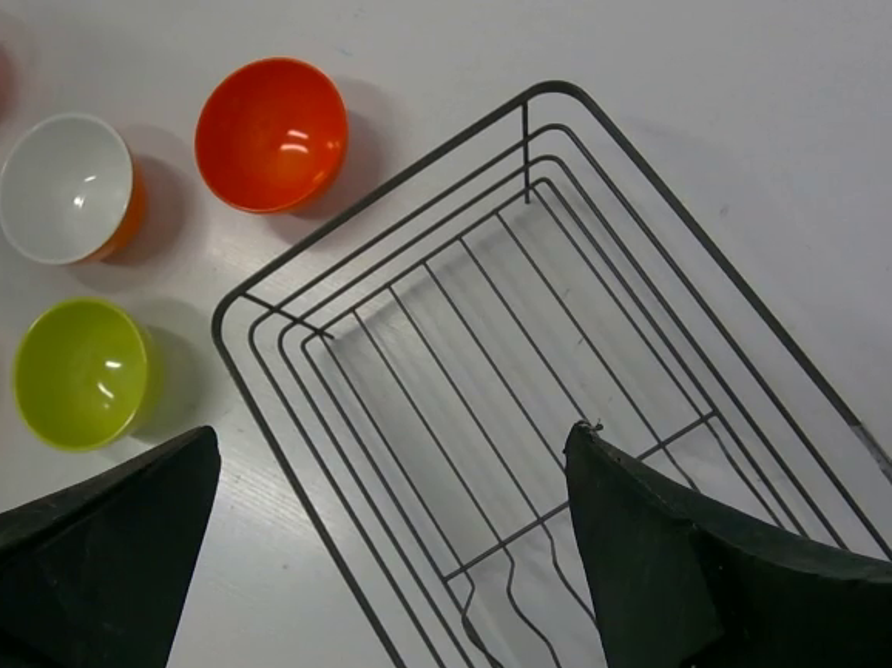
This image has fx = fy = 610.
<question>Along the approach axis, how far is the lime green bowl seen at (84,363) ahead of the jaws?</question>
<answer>around 0.219 m</answer>
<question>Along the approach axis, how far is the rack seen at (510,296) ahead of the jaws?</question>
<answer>around 0.233 m</answer>
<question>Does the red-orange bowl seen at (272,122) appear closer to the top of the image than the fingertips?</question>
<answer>yes</answer>
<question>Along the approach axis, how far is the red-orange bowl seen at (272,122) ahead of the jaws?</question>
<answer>around 0.351 m</answer>
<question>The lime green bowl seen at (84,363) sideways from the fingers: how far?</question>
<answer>left: 0.250 m</answer>
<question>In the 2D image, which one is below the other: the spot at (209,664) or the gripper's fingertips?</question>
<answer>the spot at (209,664)</answer>
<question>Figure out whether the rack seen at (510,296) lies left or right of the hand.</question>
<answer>right</answer>
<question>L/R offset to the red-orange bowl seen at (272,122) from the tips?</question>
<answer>left: 0.101 m</answer>
